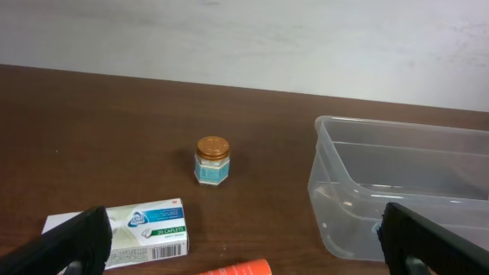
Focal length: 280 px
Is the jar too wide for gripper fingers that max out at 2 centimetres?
Yes
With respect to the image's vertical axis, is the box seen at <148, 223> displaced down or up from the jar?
Down
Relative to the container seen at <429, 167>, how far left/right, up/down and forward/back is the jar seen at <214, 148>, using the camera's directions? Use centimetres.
Left by 28.1 centimetres, up by 2.9 centimetres, back by 3.4 centimetres
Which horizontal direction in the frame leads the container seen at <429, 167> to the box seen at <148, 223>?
Left
